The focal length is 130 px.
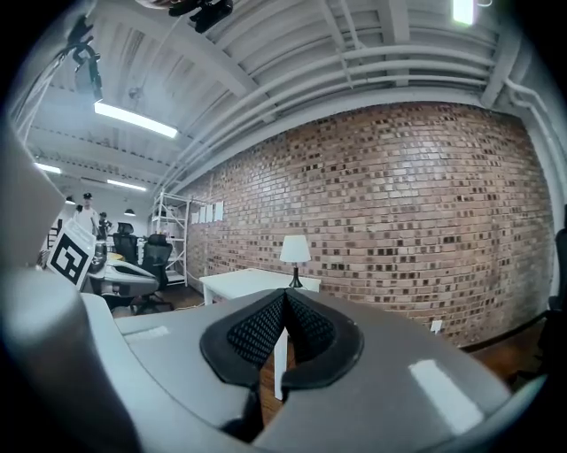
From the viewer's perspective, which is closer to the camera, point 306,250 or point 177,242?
point 306,250

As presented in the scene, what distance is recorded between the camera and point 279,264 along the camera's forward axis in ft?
4.22

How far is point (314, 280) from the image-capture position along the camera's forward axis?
1.02 metres

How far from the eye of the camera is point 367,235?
3.058 feet

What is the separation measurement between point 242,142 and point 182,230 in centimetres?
220.6

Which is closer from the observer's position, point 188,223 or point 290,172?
point 290,172

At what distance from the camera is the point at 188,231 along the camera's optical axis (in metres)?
2.45

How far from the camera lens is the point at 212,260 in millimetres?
1886

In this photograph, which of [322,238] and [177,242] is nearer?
[322,238]

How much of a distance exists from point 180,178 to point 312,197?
3.84 m

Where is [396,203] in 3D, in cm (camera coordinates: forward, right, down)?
(84.1, 83.8, -14.2)

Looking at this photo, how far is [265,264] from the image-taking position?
1.37m

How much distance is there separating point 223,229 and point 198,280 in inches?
49.56

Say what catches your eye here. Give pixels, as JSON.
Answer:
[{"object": "table leg", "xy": [279, 366]}]

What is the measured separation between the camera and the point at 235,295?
71.4cm

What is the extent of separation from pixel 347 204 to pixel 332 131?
2.567ft

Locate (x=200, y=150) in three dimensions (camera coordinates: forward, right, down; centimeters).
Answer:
(189.2, -145.4, -122.7)

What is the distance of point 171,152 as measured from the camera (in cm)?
230.9
